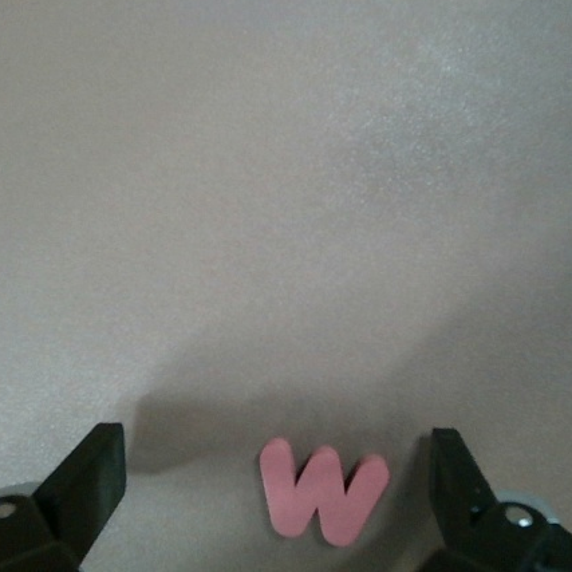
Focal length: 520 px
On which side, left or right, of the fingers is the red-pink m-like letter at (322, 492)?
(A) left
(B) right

B

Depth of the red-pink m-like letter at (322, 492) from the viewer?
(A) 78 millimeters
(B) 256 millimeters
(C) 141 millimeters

C

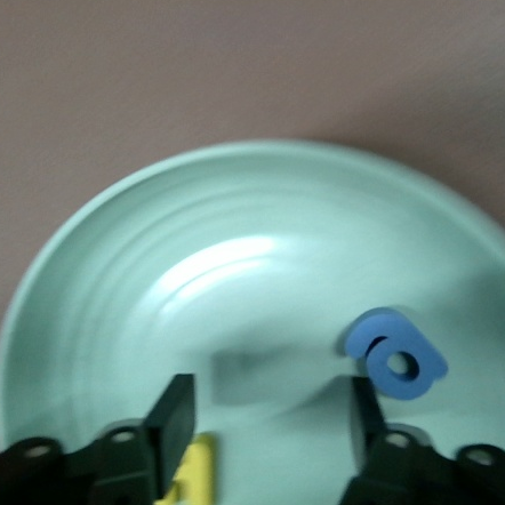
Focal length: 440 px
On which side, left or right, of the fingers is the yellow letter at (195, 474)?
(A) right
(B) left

B

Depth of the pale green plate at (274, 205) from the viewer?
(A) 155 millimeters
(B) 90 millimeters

A

